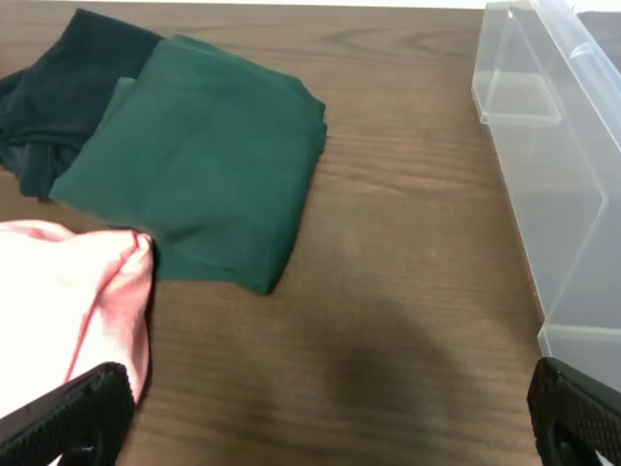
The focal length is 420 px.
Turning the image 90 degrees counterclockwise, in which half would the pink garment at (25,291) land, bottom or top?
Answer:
Bottom
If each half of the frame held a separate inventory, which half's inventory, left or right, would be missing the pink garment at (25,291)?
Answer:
Right
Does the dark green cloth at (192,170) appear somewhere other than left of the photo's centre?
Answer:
No
